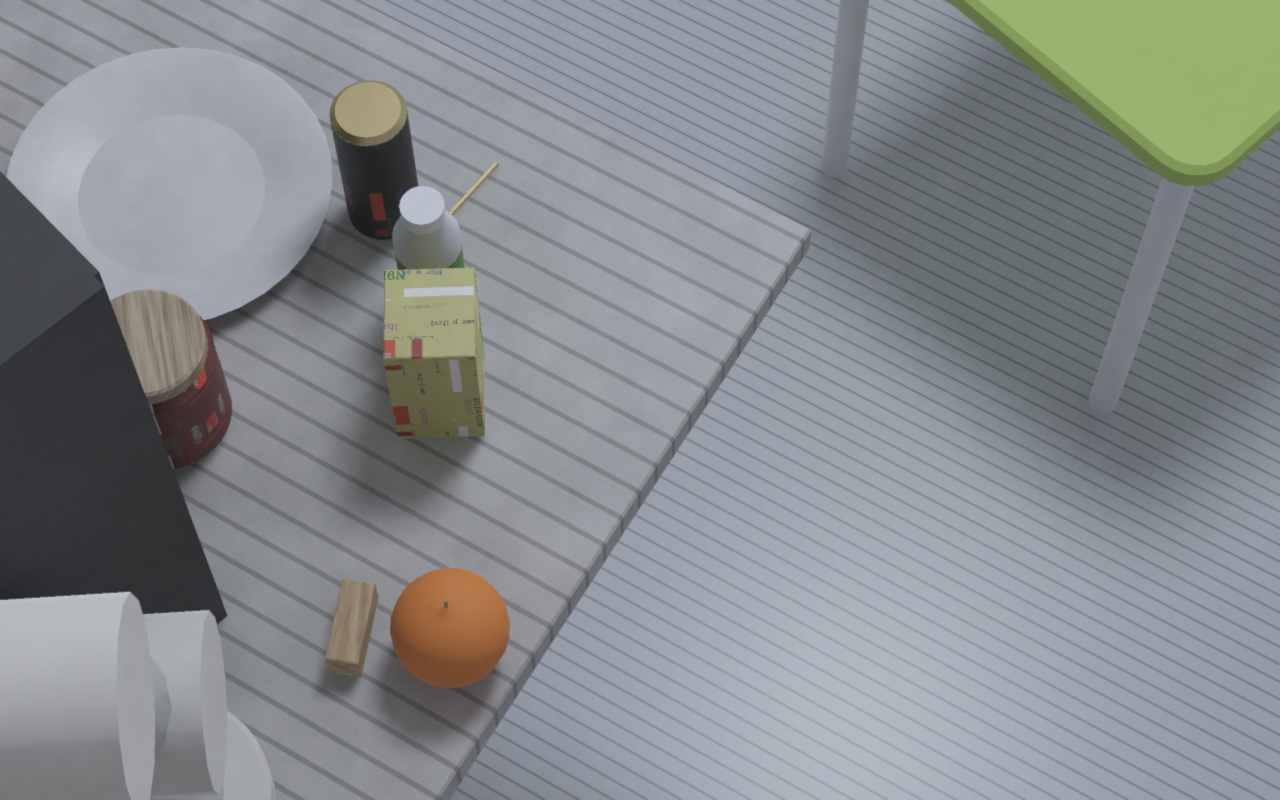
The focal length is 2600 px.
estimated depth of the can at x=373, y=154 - 1.8 meters
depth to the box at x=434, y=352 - 1.7 meters
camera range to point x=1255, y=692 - 2.5 meters
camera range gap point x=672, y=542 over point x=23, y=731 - 1.3 meters
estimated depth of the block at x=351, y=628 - 1.7 meters
